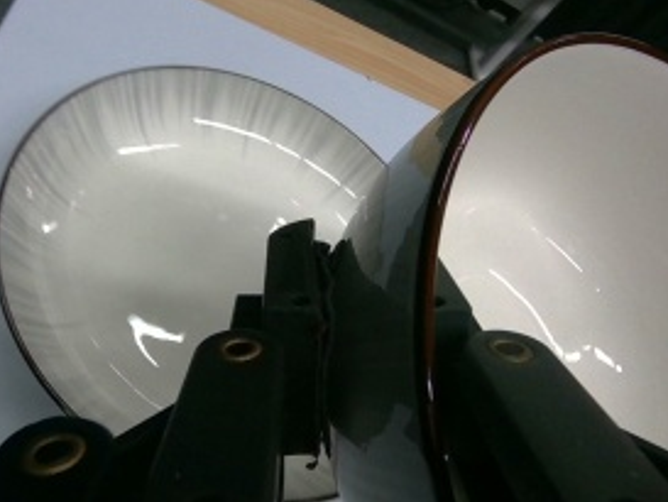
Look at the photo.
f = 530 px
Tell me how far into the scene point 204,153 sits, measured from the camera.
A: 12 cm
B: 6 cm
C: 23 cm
C
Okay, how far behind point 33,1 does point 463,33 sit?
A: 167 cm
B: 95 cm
A
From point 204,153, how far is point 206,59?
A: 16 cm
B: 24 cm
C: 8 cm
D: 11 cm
C
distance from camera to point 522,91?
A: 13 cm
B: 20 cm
A
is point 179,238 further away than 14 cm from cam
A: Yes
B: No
A
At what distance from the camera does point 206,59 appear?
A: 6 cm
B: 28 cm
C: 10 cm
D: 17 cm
B
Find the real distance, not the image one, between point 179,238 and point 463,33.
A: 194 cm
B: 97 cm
A
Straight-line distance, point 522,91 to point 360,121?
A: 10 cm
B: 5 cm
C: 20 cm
C
